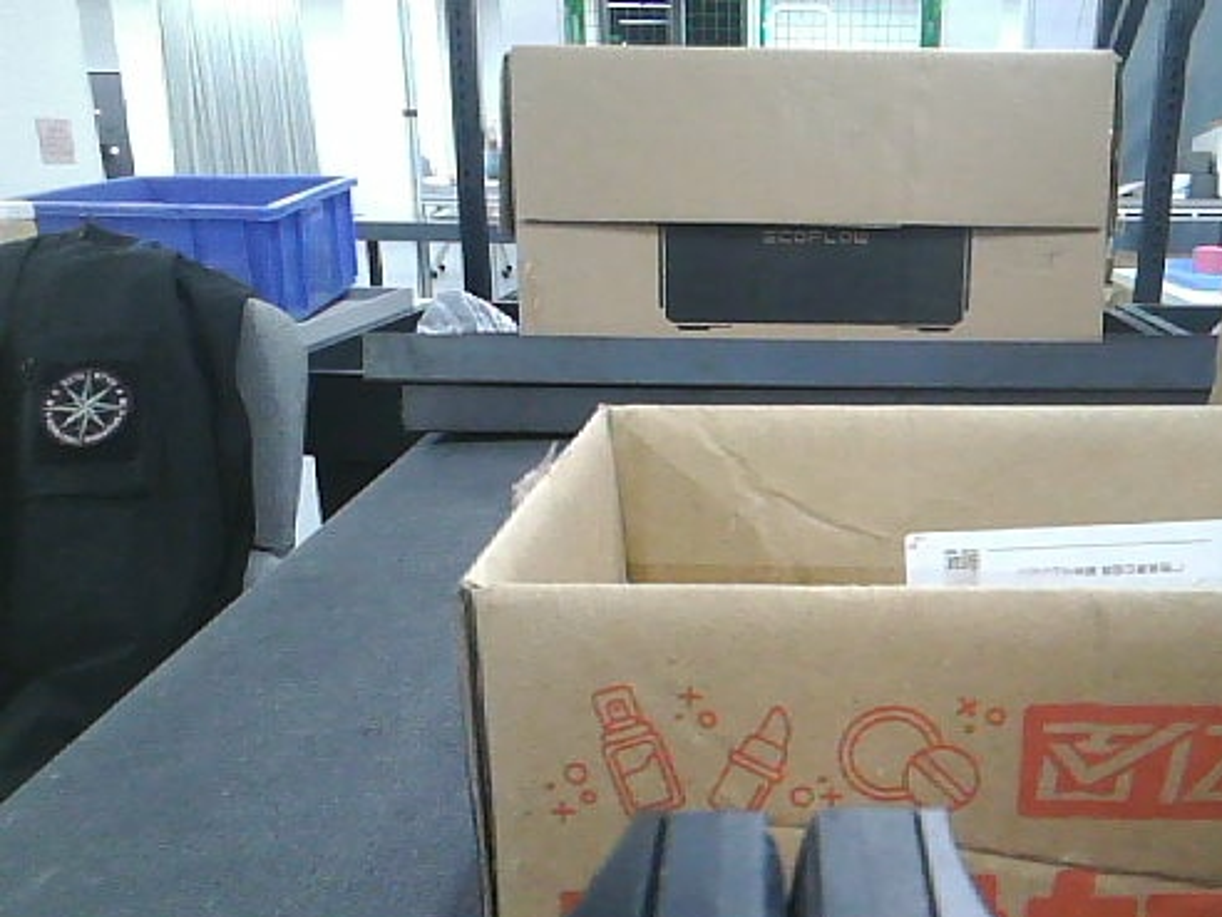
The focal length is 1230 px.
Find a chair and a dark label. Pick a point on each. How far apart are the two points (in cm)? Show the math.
Chair: pixel (125, 475), depth ≈ 98.4 cm
Dark label: pixel (815, 282), depth ≈ 102.7 cm
Offset in the image plane ≈ 57.5 cm
Depth offset = 102.7 − 98.4 = 4.3 cm
Distance = √(offset in the image plane² + depth offset²) = √(57.5² + 4.3²) = 57.7 cm
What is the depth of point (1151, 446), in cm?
36.6
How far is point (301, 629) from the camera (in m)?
0.625
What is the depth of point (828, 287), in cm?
103.2
